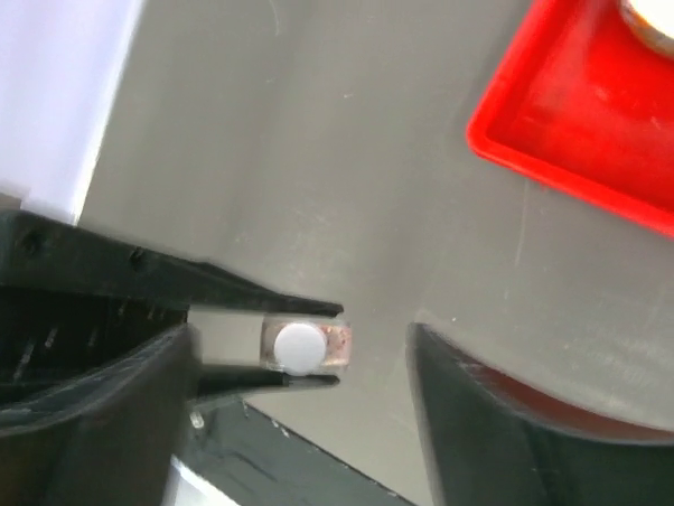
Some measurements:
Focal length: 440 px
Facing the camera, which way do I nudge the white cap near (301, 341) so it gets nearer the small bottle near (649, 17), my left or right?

left

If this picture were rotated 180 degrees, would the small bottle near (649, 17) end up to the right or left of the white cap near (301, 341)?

left

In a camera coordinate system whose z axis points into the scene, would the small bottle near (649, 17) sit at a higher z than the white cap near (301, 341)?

yes

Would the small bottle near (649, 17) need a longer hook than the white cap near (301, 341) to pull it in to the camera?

yes

